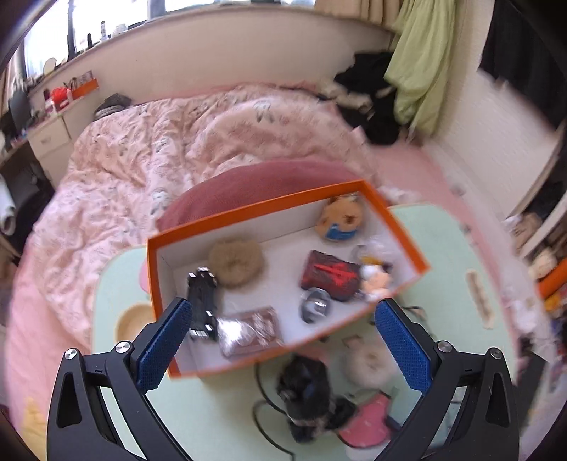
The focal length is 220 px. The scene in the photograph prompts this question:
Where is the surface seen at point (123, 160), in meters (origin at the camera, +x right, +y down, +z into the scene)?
(-0.477, -0.237, 0.481)

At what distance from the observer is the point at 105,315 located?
0.645 feet

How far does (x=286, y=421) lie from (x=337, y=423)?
0.051 metres

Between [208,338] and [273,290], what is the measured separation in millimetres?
84

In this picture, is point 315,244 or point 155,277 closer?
point 155,277

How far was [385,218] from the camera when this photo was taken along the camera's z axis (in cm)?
22.9

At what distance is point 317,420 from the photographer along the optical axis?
0.424ft

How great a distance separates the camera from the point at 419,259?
190mm

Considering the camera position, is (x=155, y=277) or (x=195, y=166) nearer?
(x=155, y=277)

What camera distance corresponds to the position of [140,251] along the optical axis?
0.253 m

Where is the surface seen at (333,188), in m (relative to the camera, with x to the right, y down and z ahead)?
(0.057, -0.059, 0.240)

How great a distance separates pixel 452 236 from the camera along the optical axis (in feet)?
0.994

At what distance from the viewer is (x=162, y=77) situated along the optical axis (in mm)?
766

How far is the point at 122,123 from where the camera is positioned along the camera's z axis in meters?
0.546

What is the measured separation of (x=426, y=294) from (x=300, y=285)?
17.7 cm

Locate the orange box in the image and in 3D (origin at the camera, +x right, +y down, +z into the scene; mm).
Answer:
[227, 222], at (-57, -18, 215)

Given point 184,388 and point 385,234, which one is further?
point 385,234

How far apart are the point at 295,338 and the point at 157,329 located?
14.9 cm
